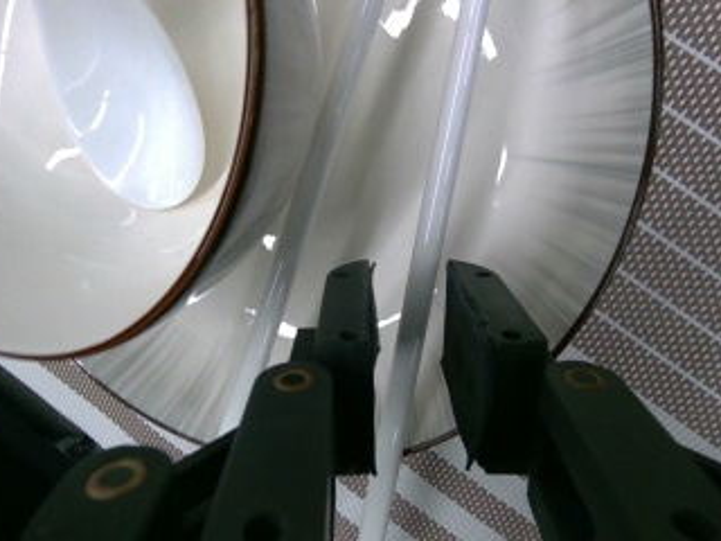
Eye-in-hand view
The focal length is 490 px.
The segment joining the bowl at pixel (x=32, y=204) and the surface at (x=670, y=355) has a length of 17.7 centimetres.
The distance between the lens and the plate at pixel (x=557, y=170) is 11.5 centimetres.
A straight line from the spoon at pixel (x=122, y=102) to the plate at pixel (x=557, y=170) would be 11.0 centimetres long.
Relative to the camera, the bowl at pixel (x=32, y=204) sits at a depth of 12.9 centimetres.
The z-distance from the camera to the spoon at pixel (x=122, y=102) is 12.5 centimetres.
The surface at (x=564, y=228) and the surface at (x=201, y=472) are 9.2 centimetres apart.
